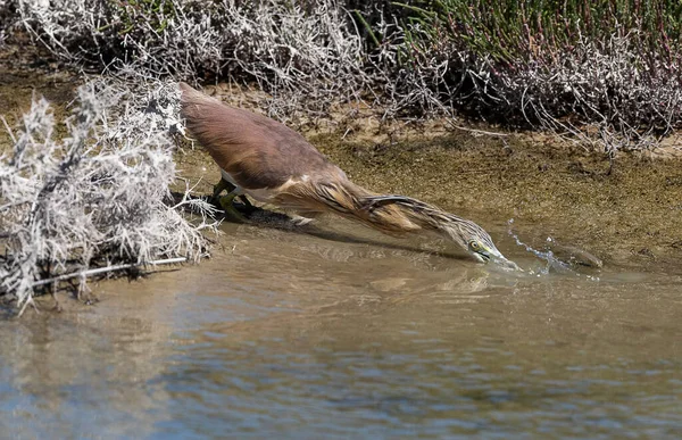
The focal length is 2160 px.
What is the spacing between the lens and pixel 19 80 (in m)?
18.4

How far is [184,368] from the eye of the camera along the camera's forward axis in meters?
8.97

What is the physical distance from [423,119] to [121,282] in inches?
250

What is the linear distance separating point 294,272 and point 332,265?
0.46 meters

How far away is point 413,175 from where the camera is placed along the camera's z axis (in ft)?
52.0

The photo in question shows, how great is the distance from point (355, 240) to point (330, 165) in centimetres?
58

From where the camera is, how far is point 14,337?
9.42 m

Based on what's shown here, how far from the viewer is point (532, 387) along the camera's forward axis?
8.81m

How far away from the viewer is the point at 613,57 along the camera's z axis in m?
15.7

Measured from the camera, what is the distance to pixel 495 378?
897 cm

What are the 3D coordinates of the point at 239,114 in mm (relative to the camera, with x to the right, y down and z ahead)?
(-682, -708, 14469)

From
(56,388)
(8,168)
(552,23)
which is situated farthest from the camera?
(552,23)

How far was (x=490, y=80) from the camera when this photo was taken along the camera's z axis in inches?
659

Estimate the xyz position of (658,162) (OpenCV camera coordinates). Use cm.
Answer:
(230, -42, 1560)

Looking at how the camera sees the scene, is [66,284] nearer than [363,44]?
Yes

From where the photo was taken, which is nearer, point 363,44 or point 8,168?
point 8,168

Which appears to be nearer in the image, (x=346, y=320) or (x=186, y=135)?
(x=346, y=320)

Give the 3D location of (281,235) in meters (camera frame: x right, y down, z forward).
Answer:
(-0.38, 0.10, 13.70)

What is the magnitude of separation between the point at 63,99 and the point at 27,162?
25.2 feet

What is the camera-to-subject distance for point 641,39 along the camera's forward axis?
52.6ft

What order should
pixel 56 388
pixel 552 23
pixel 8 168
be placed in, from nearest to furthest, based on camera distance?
pixel 56 388
pixel 8 168
pixel 552 23

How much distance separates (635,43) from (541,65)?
718 mm

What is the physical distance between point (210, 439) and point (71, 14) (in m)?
10.8
